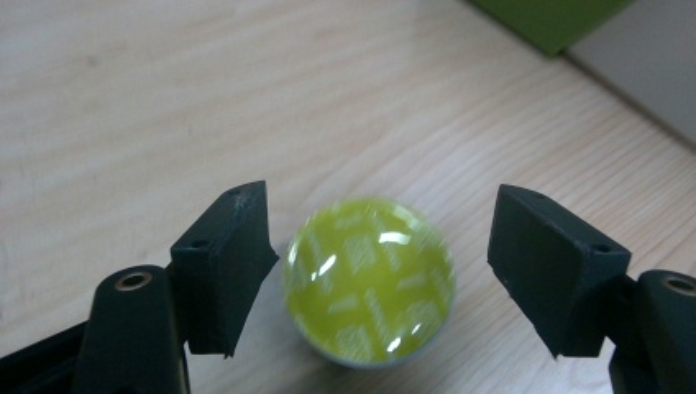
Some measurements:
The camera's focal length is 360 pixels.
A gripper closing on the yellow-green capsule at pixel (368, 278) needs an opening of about 5.1 cm.
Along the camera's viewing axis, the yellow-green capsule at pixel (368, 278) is 10.8 cm out.
